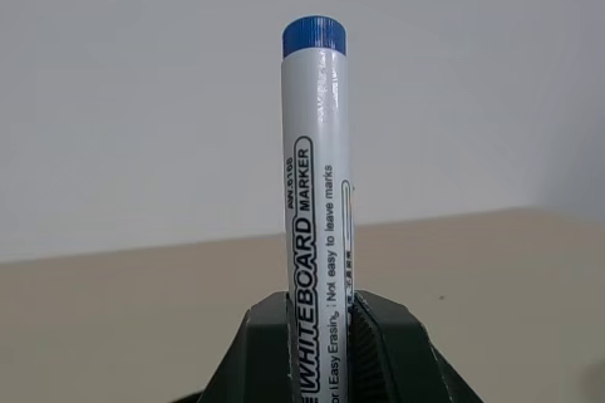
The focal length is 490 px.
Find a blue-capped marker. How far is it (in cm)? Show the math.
Pixel: (315, 214)
Edge pixels: (289, 292), (353, 289)
Apparent span = sqrt((353 - 289)^2 + (292 - 289)^2) = 64 px
True span ≈ 1.2 cm
Depth = focal length * true span / apparent span = 490 * 1.2 / 64 = 9.2 cm
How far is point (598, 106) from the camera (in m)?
0.80
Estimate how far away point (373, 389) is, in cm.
7.2
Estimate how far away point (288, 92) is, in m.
0.09
